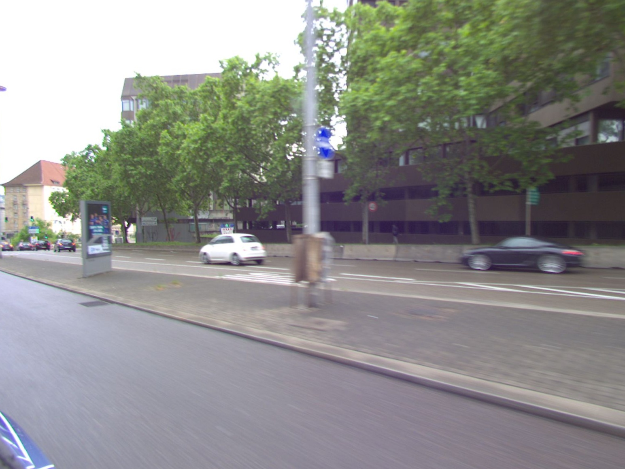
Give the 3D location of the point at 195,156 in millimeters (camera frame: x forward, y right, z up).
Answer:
(28423, -8095, 5256)

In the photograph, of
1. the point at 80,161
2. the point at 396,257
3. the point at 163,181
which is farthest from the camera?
the point at 80,161

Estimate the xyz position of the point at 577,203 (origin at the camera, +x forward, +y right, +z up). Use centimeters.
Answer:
(2242, 1524, 170)

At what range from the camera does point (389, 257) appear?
2081cm

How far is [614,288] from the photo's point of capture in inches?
374

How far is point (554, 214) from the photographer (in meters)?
23.3

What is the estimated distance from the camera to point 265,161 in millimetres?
32648

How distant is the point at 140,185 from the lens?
46161 mm

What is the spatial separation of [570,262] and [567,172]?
41.2 ft

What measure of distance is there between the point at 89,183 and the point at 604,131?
5454 cm

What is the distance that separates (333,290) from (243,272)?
7.82m

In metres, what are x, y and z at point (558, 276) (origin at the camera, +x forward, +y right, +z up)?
(12.54, 7.86, -1.29)

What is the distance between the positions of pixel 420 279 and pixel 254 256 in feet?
26.9

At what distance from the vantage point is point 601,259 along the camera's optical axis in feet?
40.6

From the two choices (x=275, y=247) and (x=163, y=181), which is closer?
(x=275, y=247)

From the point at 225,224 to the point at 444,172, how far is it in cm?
4432

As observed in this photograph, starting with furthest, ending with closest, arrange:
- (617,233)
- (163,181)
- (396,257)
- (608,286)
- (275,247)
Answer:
(163,181) > (617,233) > (396,257) > (275,247) > (608,286)

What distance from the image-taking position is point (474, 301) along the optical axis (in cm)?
778

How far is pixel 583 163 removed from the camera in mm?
22145

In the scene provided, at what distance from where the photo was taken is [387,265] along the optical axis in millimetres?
18589

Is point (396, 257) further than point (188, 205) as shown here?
No

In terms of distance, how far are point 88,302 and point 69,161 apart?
6372cm

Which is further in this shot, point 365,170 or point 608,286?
point 365,170
